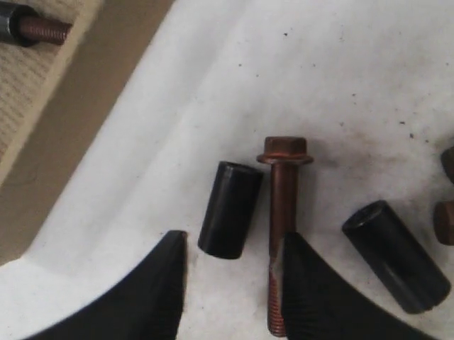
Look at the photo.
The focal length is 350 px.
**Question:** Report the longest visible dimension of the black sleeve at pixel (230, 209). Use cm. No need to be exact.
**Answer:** 4 cm

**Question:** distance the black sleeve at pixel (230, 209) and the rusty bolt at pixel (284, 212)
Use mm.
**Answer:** 19 mm

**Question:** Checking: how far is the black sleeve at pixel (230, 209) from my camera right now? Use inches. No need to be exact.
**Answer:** 5 in

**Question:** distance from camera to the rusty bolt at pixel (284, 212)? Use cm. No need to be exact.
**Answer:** 13 cm

